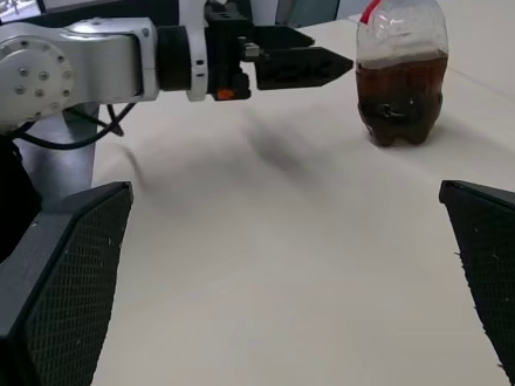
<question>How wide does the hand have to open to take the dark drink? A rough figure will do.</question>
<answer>0.07 m</answer>
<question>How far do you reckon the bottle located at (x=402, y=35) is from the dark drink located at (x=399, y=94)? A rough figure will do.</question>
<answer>0.05 m</answer>
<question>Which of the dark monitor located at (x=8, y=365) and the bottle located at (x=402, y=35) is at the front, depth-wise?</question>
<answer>The dark monitor</answer>
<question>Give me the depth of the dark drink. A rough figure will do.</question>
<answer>0.36 m</answer>
